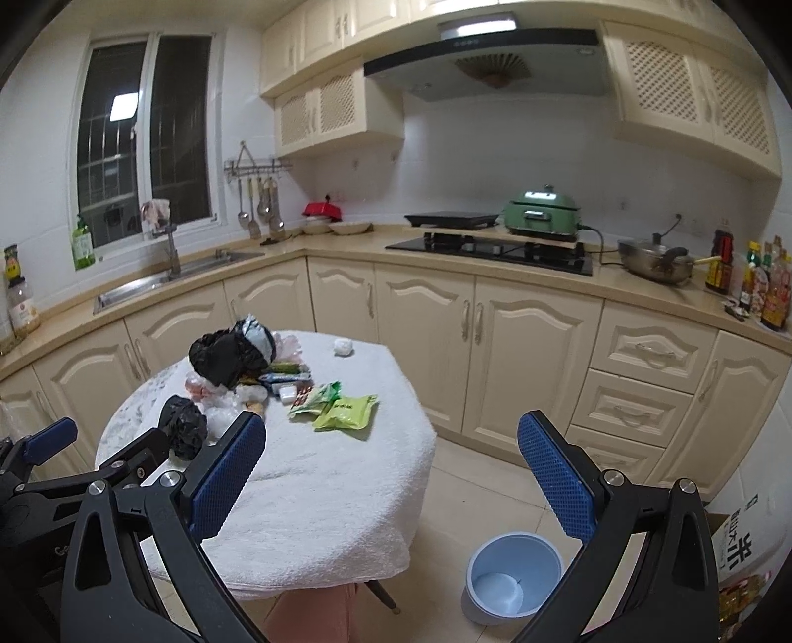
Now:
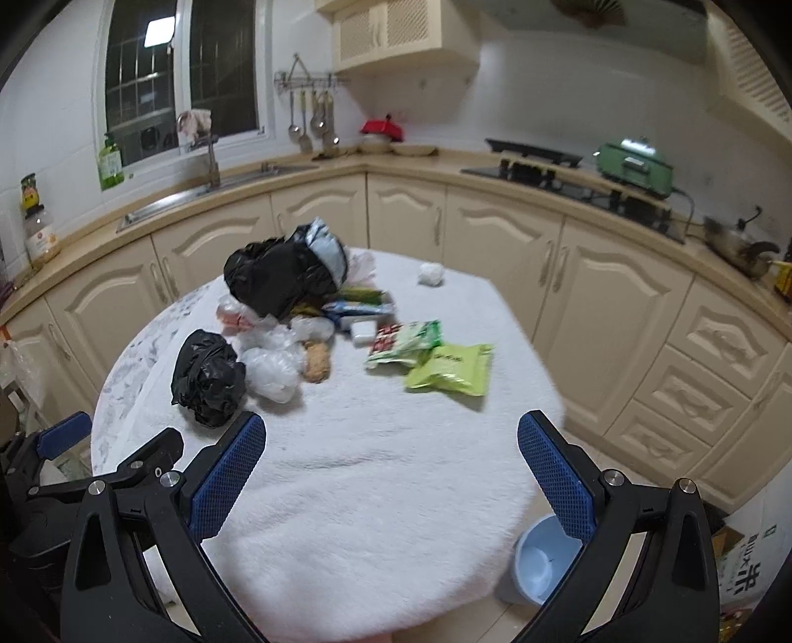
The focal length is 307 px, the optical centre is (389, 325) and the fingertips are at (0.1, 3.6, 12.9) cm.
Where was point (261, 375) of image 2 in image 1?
[217, 423]
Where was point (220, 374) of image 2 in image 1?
[190, 420]
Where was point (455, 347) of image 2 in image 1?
[349, 399]
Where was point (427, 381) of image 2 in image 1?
[328, 423]
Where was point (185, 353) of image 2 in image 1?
[166, 410]
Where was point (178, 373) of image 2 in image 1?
[162, 423]
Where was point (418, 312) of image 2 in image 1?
[329, 377]
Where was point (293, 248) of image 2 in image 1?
[234, 337]
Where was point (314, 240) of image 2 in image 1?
[247, 331]
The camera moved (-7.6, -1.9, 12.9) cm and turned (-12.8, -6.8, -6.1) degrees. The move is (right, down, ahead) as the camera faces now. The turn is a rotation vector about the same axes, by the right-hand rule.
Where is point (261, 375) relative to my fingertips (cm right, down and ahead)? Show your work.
In image 1: (217, 423)
Lens distortion: too large to triangulate
Estimated depth ≈ 24.9 cm
Right of the camera ≈ -11.2 cm
Down from the camera ≈ 4.4 cm
From the fingertips = (right, down, depth) - fingertips = (-11.2, 4.4, 24.9) - (0.1, 3.6, 12.9) = (-11.3, 0.8, 12.0) cm
Would closing now pinch that exact spot? no
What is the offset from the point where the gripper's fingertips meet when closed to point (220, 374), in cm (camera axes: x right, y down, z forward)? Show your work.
In image 1: (190, 420)
Lens distortion: too large to triangulate
Estimated depth ≈ 21.3 cm
Right of the camera ≈ -13.4 cm
Down from the camera ≈ 3.9 cm
From the fingertips = (right, down, depth) - fingertips = (-13.4, 3.9, 21.3) - (0.1, 3.6, 12.9) = (-13.5, 0.3, 8.4) cm
Would closing now pinch that exact spot? no
